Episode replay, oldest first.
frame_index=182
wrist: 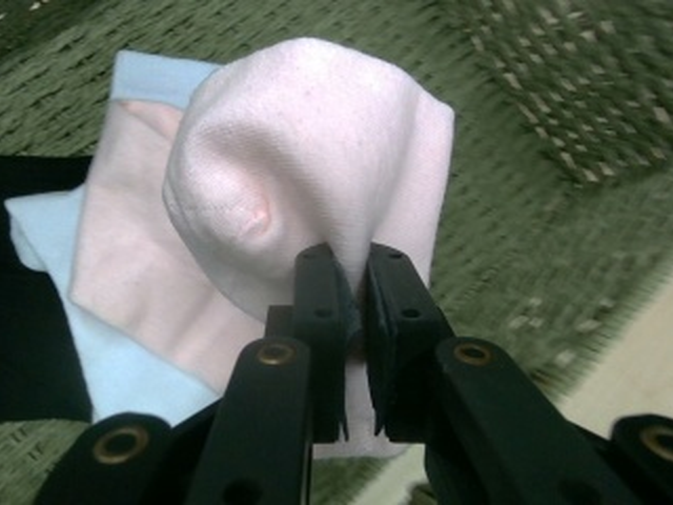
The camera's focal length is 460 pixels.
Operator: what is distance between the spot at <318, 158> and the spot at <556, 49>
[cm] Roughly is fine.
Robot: 21 centimetres.
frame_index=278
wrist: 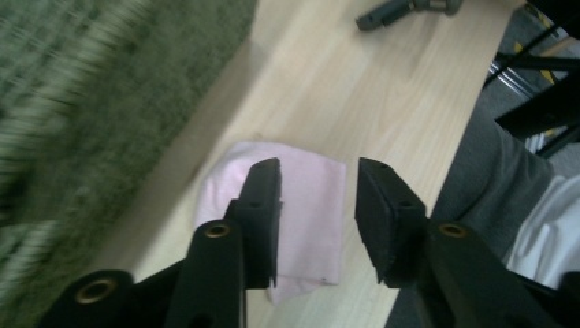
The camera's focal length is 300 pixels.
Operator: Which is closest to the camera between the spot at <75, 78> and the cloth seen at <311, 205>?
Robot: The spot at <75, 78>.
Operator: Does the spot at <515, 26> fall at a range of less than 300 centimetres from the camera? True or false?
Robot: True.
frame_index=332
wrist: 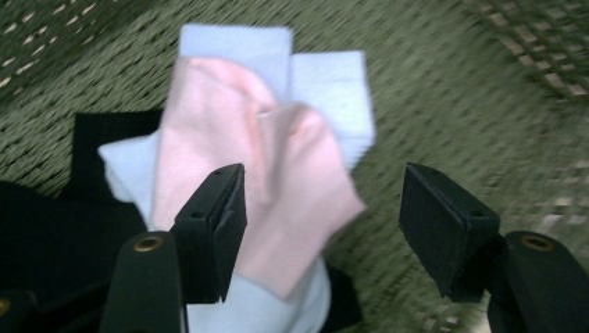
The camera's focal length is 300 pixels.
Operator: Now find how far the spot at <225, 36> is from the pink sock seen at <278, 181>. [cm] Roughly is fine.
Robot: 10 centimetres.
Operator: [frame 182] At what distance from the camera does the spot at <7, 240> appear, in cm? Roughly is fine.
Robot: 19 centimetres.
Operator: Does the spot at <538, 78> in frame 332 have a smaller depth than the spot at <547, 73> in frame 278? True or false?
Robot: True.
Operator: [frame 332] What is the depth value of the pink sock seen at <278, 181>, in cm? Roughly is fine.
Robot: 15 centimetres.
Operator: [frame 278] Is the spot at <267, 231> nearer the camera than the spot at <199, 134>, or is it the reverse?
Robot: The spot at <267, 231>.
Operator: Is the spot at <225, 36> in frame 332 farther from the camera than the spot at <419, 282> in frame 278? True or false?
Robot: True.
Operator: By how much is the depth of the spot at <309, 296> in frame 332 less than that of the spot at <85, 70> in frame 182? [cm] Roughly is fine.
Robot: 6 centimetres.
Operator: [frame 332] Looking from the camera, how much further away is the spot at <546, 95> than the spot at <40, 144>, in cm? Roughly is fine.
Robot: 4 centimetres.
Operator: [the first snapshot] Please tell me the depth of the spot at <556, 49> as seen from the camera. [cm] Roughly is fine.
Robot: 24 centimetres.
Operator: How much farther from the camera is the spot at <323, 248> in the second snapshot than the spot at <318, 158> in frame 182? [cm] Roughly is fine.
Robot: 11 centimetres.
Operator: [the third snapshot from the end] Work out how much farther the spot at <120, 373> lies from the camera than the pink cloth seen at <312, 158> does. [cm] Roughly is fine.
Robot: 9 centimetres.
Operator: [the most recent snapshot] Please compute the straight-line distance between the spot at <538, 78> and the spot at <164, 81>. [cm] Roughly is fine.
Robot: 26 centimetres.
